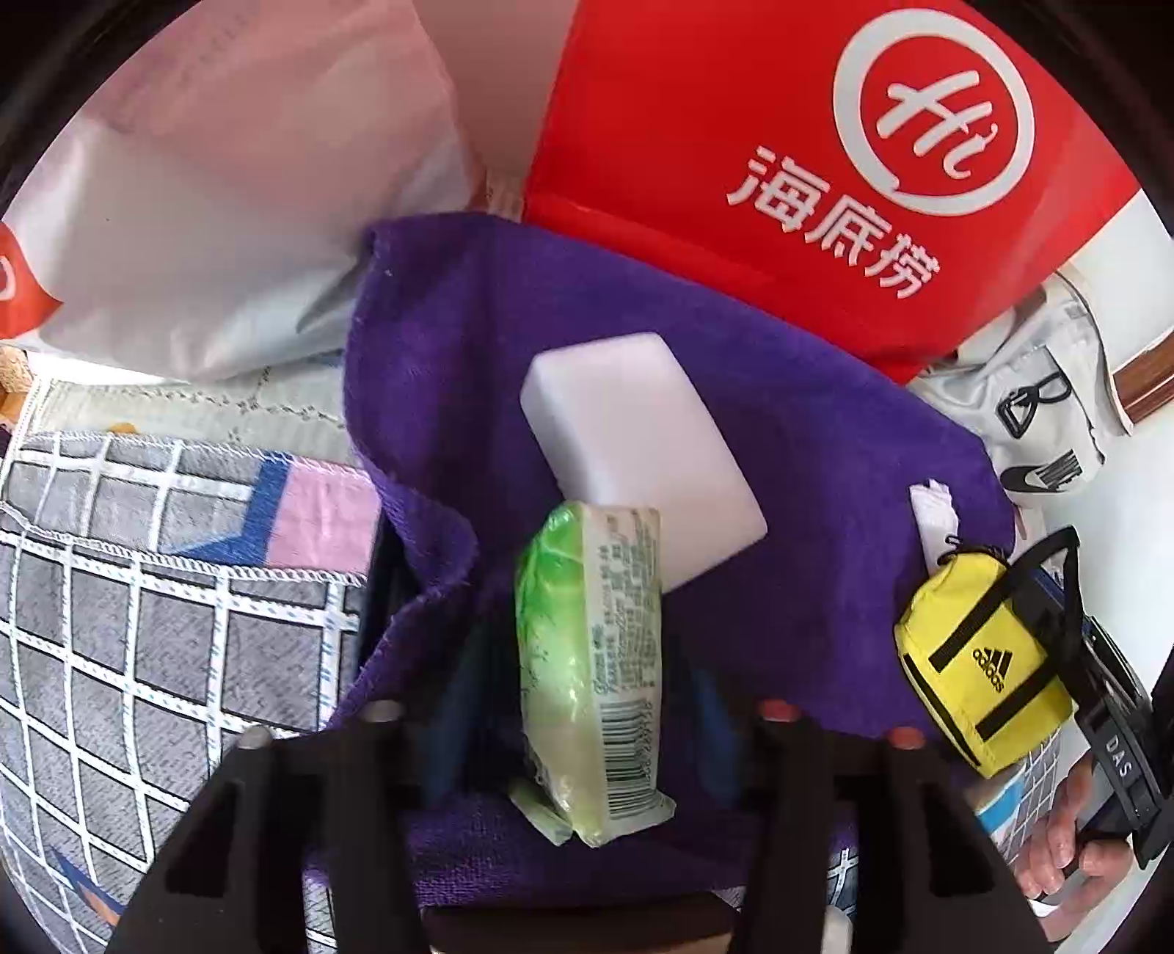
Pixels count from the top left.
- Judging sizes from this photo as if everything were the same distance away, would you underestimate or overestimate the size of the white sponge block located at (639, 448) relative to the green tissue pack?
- Underestimate
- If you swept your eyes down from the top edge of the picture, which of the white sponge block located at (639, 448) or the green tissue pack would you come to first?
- The white sponge block
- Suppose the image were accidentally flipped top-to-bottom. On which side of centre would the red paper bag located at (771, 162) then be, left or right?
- Right
